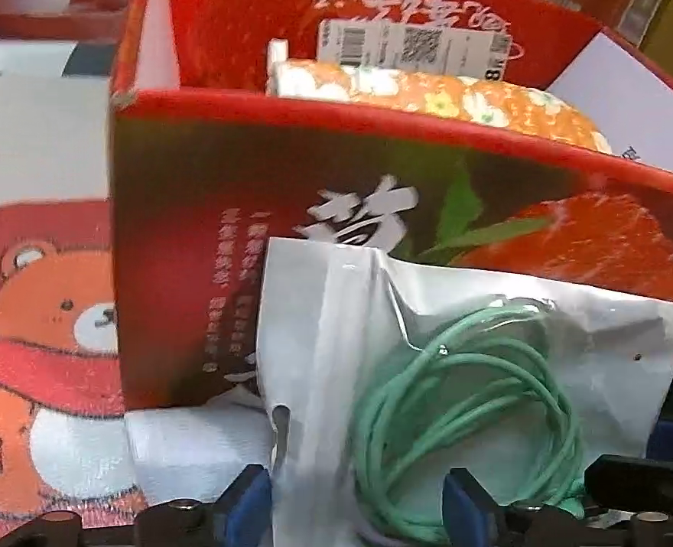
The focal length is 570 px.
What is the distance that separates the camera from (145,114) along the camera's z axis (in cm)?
10.5

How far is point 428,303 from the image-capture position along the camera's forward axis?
146 mm

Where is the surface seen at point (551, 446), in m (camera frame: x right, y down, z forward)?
(0.067, 0.052, 0.163)

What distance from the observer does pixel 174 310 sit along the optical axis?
0.145m

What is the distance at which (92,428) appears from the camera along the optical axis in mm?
180

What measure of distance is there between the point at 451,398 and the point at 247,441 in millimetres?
62

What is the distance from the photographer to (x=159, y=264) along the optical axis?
0.436 ft

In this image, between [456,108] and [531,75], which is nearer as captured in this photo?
[456,108]

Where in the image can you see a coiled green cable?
(465, 415)

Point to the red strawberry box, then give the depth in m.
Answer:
[487, 193], 0.140 m

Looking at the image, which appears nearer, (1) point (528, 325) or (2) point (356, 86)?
(1) point (528, 325)

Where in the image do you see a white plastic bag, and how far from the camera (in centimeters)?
[356, 363], 14.3 centimeters

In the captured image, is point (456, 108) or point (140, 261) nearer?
point (140, 261)

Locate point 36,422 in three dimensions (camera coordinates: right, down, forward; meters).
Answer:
(-0.105, 0.049, 0.175)

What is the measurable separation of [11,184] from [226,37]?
14.1 cm

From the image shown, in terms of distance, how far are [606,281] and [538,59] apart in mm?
232

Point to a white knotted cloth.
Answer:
(188, 451)

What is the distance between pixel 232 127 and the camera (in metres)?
0.112

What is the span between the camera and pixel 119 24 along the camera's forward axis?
0.519 m

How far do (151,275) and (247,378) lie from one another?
0.052 m

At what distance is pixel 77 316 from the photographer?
0.213 metres
